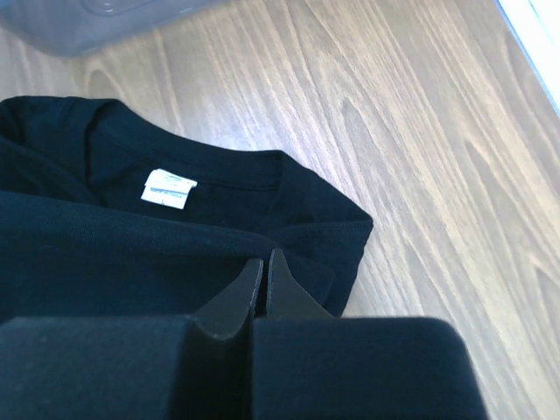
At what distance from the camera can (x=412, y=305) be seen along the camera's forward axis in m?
0.228

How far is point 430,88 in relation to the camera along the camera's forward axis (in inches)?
10.03

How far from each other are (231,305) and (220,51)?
0.774 ft

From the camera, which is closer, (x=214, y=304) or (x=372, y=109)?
(x=214, y=304)

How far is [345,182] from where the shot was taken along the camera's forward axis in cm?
24.4

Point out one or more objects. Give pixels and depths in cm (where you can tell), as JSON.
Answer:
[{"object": "t-shirt", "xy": [106, 245]}, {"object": "neck tag", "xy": [168, 188], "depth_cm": 24.3}]

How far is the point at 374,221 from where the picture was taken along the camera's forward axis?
0.239 meters

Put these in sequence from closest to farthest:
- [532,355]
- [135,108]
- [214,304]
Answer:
[214,304] < [532,355] < [135,108]

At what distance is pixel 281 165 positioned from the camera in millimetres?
245

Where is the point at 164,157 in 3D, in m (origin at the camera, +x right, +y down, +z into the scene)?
(-0.084, -0.040, 0.247)

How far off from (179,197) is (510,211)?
0.753ft

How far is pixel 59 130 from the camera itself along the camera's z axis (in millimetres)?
249

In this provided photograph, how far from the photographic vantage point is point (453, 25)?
0.263 meters

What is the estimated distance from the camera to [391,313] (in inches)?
8.97

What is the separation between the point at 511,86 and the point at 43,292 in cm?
36.0

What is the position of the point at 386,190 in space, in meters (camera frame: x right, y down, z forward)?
(0.073, -0.016, 0.242)

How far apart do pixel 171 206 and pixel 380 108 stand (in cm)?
16.6

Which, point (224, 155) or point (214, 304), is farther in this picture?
point (224, 155)
